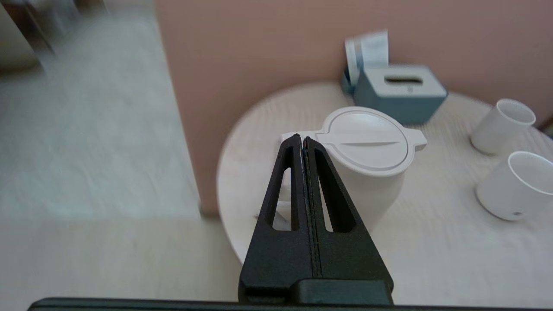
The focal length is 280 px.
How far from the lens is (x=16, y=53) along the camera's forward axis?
1.729 m

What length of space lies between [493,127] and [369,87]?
272mm

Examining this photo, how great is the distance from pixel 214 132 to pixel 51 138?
1.272 m

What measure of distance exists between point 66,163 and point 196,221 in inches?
31.48

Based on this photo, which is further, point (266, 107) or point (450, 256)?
point (266, 107)

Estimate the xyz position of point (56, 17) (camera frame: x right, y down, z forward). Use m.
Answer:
(-1.626, -1.043, 2.042)

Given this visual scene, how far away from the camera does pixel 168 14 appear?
59.8cm

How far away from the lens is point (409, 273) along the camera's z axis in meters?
0.437

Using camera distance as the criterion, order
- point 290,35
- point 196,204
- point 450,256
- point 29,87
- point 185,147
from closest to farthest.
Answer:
point 450,256
point 290,35
point 196,204
point 185,147
point 29,87

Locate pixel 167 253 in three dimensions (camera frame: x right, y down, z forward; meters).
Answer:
(-0.479, 0.407, 1.210)

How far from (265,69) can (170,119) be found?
1.201 m

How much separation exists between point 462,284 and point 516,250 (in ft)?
0.455

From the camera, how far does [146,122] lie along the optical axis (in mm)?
1695

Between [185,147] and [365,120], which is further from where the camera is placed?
[185,147]

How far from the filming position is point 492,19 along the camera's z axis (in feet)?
2.079

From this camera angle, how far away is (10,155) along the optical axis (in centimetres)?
147.3

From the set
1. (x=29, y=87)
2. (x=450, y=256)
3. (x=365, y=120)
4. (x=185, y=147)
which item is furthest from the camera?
(x=29, y=87)

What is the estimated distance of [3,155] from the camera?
146.9 cm

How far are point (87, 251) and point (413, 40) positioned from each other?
1.429 metres

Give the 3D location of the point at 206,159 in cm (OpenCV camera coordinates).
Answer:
(-25.5, 0.1, 100.1)

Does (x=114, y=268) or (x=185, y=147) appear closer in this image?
(x=114, y=268)

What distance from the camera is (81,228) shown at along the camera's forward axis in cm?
125.2

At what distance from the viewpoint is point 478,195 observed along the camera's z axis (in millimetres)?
541
